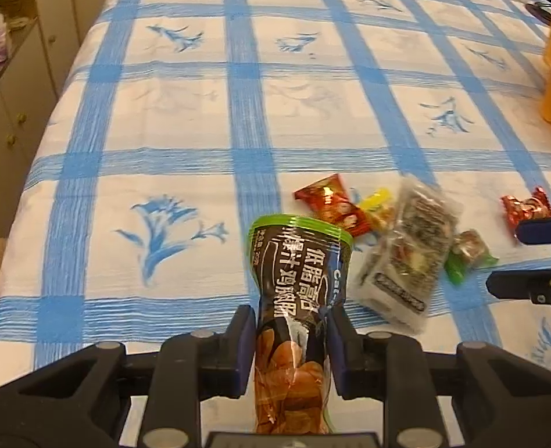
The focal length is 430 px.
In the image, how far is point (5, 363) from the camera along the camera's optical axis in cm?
19.1

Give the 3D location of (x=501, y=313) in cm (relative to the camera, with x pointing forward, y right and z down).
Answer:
(24.2, 14.1, 5.7)

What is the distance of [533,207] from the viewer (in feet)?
0.92

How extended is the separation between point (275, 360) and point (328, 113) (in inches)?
9.57

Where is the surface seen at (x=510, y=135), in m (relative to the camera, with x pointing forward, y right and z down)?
(0.353, 0.217, -0.081)

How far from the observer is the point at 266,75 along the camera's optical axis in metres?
0.36

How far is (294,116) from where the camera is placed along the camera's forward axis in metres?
0.33

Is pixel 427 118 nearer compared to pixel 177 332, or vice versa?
pixel 177 332

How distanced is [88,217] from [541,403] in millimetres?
252

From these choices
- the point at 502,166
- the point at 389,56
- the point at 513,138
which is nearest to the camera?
the point at 502,166

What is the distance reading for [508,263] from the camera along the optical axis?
0.873ft

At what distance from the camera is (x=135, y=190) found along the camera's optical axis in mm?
268

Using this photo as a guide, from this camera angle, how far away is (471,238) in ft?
0.84

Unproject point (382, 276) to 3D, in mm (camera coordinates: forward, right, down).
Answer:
(223, 56, 28)

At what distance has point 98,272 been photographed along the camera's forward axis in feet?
0.76

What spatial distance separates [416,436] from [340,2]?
507mm

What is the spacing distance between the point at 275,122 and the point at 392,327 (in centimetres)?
17.4

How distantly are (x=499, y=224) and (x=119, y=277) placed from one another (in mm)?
257

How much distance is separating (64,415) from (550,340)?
276mm

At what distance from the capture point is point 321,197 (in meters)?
0.26

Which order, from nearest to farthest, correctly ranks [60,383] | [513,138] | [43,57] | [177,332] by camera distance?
[60,383]
[177,332]
[513,138]
[43,57]

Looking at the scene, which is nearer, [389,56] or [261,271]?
[261,271]

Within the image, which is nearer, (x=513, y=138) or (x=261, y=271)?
(x=261, y=271)
